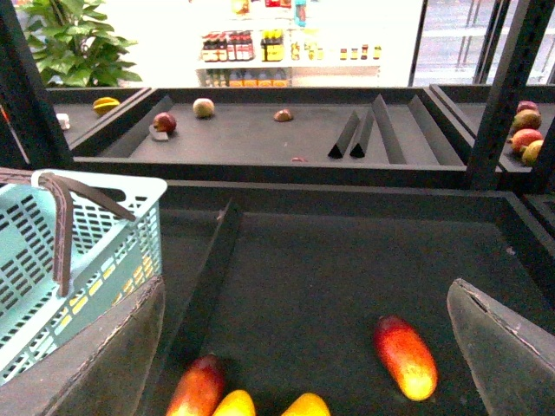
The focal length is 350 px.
how far to the handle from the fingertips -> Approx. 37 cm.
How far left or right of the fingertips is the basket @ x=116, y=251? -> Left 23 cm.
Teleop check — nudging the hand 53 cm forward, would it still be short of the basket? Return a boolean. -> False
